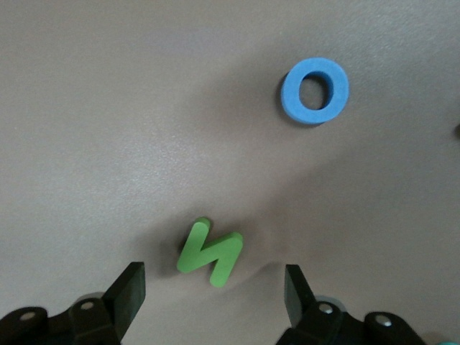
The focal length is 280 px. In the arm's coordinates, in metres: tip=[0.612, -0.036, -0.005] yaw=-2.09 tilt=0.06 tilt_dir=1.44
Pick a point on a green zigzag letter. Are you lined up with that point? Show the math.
Green zigzag letter: pixel (210, 251)
Going straight down, the gripper lands at: (214, 280)
Offset right in the image ≈ -0.001 m
Offset up in the image ≈ 0.022 m
Image right, in the arm's axes = (cos(yaw), sin(yaw)) = (cos(-2.09), sin(-2.09)) = (-0.496, -0.868)
Image up, in the arm's axes = (-sin(yaw), cos(yaw)) = (0.868, -0.496)
Move = offset right · image right + offset up · image up = -0.001 · (-0.496, -0.868) + 0.022 · (0.868, -0.496) = (0.020, -0.010) m
Goal = tip + move = (0.612, -0.036) + (0.020, -0.010) = (0.632, -0.046) m
Length of the move = √(0.020² + (-0.010)²) = 0.022 m
Lined up (within 0.02 m)? 0.022 ≥ 0.02, so no
